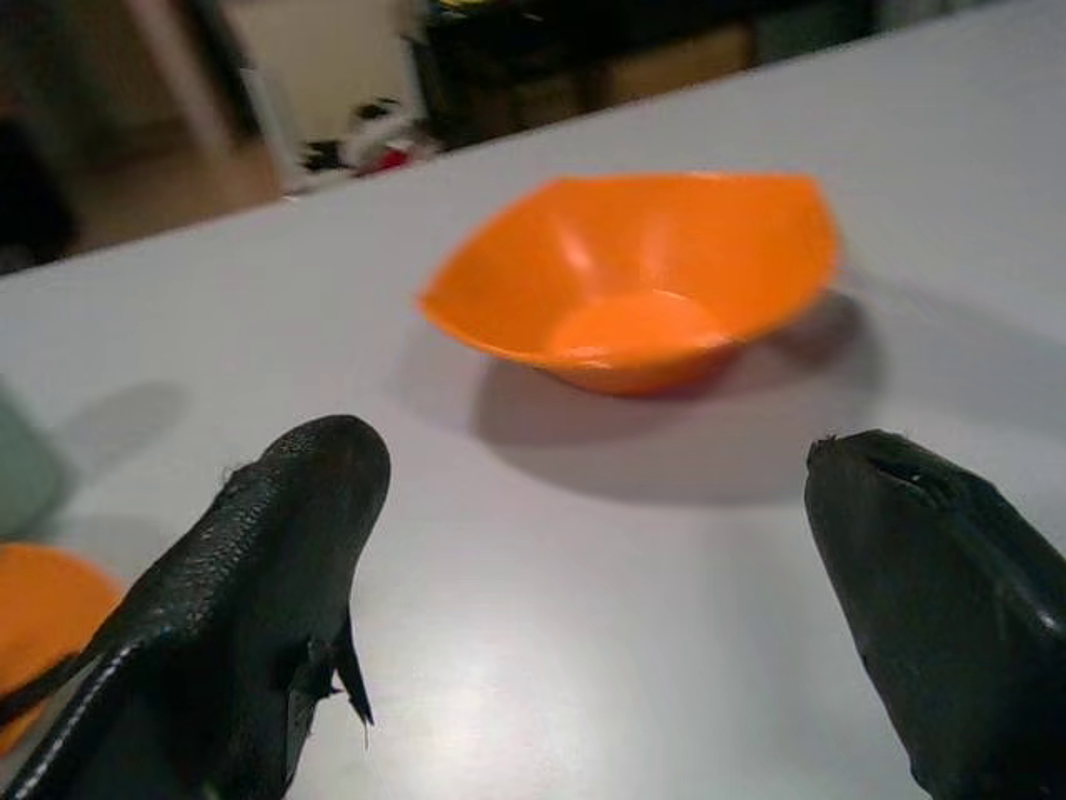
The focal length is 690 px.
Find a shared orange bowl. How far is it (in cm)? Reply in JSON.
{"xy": [617, 284], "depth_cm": 37.6}
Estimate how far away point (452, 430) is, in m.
0.32
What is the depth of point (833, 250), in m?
0.29
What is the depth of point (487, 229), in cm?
36.5
